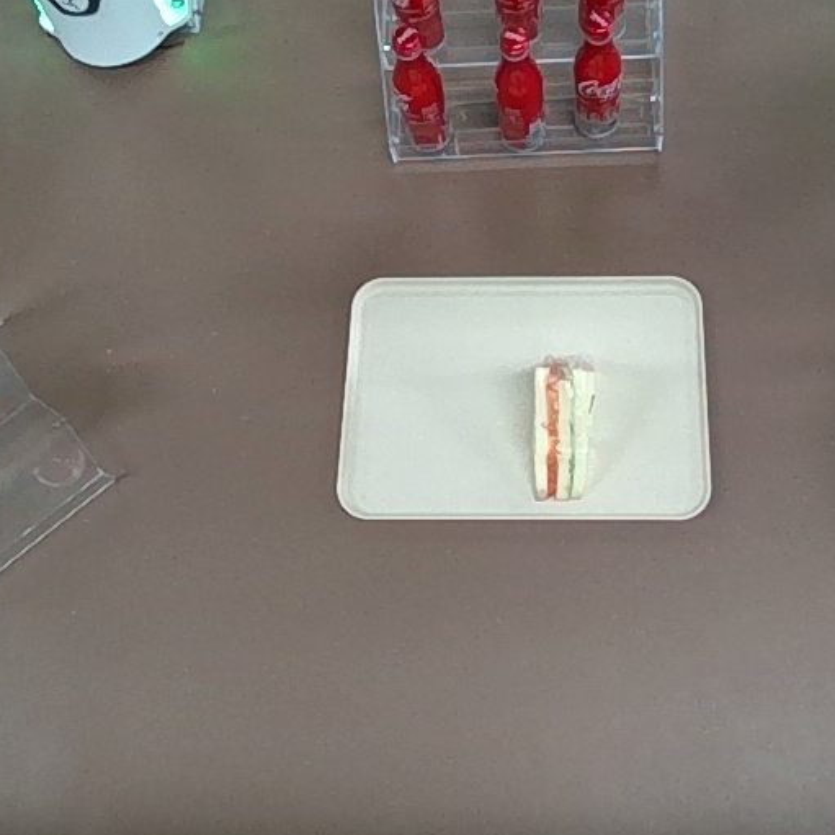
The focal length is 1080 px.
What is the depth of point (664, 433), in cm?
109.9
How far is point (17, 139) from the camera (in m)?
1.278
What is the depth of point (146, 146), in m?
1.267
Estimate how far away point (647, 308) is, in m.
1.150
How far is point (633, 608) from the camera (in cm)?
103.6
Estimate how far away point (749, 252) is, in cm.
117.4
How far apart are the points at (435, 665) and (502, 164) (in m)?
0.552
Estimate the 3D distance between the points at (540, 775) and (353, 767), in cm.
17.2
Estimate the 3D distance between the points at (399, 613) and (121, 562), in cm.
28.7
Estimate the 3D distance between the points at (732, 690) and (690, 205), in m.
0.513
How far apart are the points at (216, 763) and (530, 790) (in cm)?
29.1
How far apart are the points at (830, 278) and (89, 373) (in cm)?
80.2
